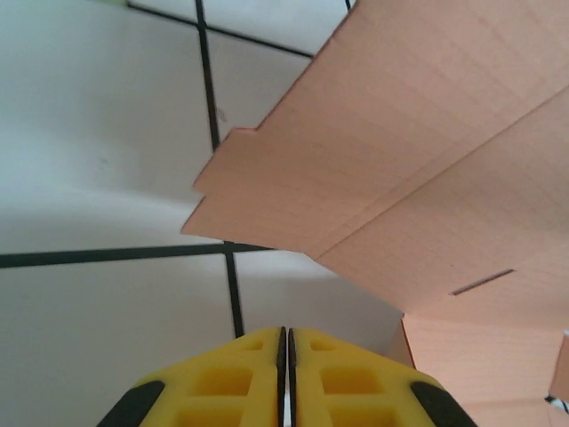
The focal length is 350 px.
(1) what is distance between the spot at pixel x=37, y=171 and the spot at pixel x=26, y=87
Give it in m.
Solution: 0.029 meters
(2) If I'm looking through this camera, how far away is the spot at pixel x=68, y=115?
[A] 0.115 meters
[B] 0.055 meters
Solution: A
(3) Depth reading at the spot at pixel x=148, y=283?
[A] 0.061 meters
[B] 0.112 meters
Solution: B
(4) The spot at pixel x=97, y=245 from the spot at pixel x=39, y=232, distance? Give it in m.
Solution: 0.016 meters
(5) How much distance lies between the spot at pixel x=68, y=115 and the spot at pixel x=148, y=283, point to point?
[A] 0.040 meters
[B] 0.093 meters
[C] 0.061 meters
Solution: C
(6) Depth of the spot at pixel x=167, y=320 from the viewer?
[A] 0.052 meters
[B] 0.111 meters
Solution: B
(7) the spot at pixel x=26, y=87 further than 0.078 meters from cam
[A] No
[B] Yes
Solution: B
